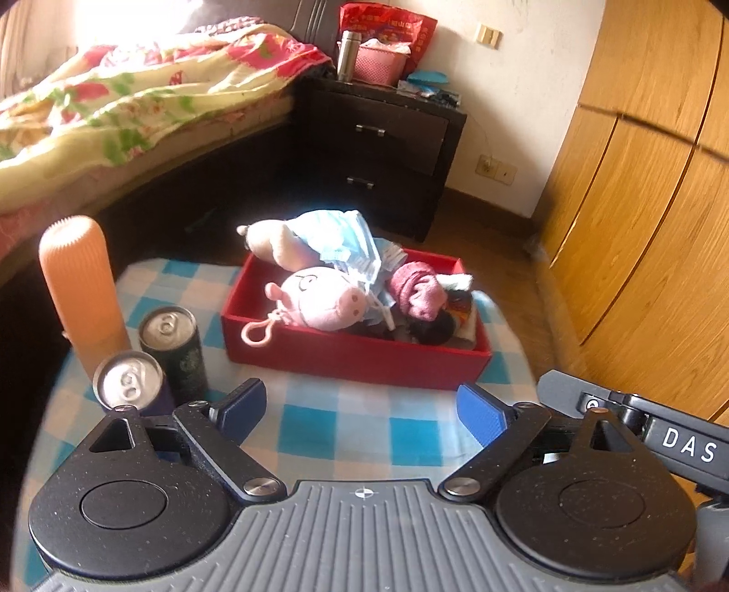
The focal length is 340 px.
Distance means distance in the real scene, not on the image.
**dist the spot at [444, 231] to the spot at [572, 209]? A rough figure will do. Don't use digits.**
twenty inches

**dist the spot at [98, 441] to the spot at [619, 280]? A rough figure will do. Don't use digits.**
thirty-four inches

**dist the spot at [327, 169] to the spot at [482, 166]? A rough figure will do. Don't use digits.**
twenty-seven inches

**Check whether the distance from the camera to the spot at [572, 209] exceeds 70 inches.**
nope

